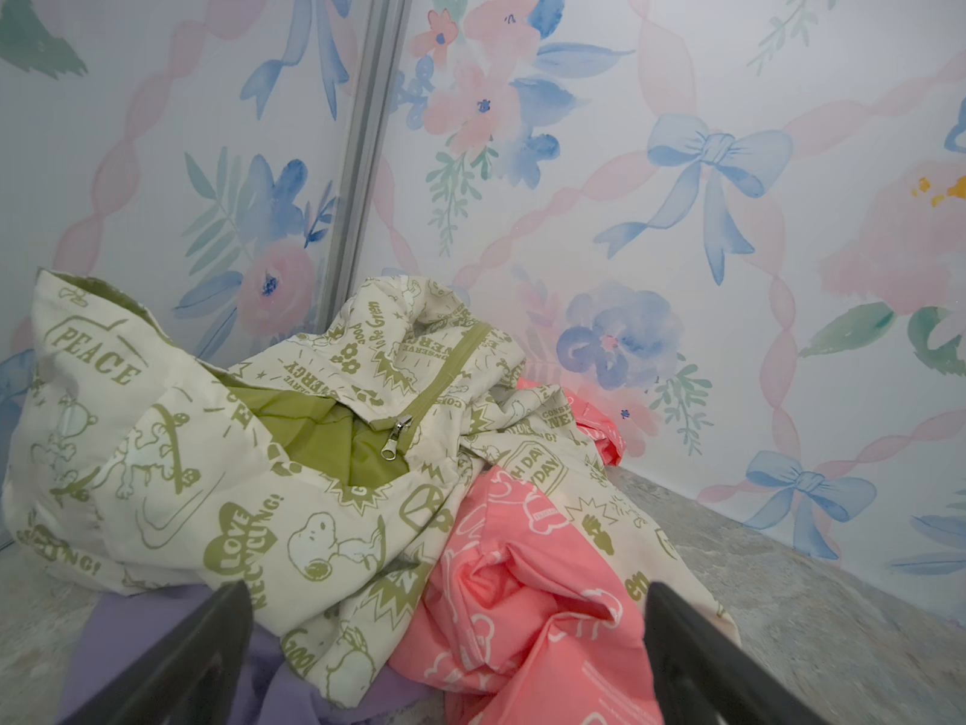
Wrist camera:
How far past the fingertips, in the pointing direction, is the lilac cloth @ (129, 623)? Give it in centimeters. 7.7 centimeters
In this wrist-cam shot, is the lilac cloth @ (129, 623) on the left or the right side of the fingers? left
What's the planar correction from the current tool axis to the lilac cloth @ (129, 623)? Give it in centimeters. left: 16.6 centimeters, then down: 12.0 centimeters
